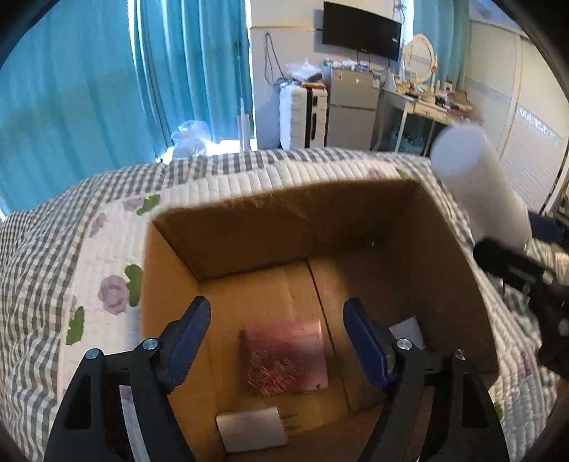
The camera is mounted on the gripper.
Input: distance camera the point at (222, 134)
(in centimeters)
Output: 175.4
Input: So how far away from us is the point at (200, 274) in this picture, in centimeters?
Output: 19.3
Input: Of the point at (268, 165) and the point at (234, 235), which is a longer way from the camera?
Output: point at (268, 165)
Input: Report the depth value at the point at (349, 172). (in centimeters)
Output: 30.7
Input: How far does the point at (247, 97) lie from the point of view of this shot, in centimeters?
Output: 153.2
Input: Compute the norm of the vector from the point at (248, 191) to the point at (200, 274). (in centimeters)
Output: 13.4
